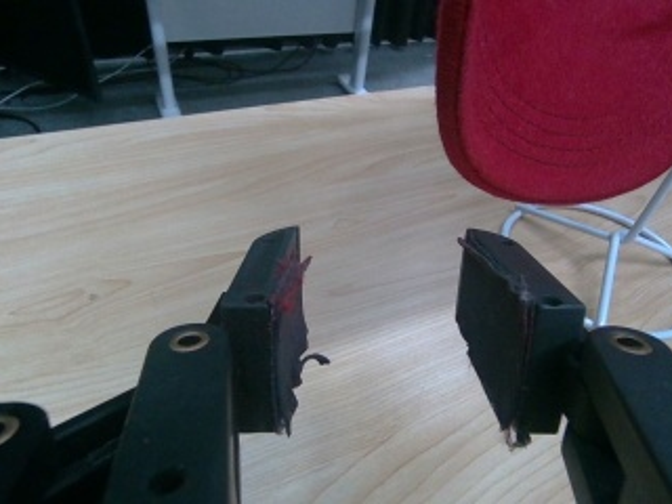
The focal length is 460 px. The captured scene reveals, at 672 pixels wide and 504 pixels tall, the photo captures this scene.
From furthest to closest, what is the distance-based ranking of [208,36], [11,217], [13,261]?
[208,36] → [11,217] → [13,261]

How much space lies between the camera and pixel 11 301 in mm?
252

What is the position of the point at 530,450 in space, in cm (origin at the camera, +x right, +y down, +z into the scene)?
(9.3, 9.5, 21.7)

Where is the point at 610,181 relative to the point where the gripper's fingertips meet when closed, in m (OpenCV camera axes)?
(0.083, -0.032, 0.041)

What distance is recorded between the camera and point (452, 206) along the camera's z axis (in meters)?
0.357

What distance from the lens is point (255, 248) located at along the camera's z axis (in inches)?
3.80

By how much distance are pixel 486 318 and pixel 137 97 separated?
1.865 metres

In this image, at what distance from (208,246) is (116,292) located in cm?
6.2

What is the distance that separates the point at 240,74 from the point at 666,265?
186.1 cm

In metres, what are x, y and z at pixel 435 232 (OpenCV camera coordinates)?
(0.072, -0.015, 0.331)

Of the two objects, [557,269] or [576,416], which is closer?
[576,416]

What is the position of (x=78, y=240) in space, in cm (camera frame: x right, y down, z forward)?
(-16.4, -0.7, 29.1)

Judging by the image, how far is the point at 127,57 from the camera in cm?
183.9

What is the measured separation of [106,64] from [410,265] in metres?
1.950

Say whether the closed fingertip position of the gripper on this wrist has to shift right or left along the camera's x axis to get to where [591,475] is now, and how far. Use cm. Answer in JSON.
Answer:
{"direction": "right", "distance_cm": 2.6}

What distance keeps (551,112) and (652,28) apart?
42 millimetres

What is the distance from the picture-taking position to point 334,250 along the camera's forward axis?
307 mm

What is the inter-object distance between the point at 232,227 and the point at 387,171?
5.73 inches

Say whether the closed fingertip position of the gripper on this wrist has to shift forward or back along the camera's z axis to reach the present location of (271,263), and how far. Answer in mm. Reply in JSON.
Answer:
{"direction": "back", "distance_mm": 24}

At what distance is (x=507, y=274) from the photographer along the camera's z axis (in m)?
0.084

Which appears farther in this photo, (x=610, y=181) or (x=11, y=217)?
(x=11, y=217)

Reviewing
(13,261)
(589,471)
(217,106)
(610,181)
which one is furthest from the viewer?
(217,106)

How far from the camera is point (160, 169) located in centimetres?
35.7

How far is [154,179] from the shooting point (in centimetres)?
34.6

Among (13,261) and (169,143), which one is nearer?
(13,261)

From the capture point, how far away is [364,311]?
0.888 ft

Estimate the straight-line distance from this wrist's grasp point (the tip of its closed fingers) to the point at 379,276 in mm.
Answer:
181
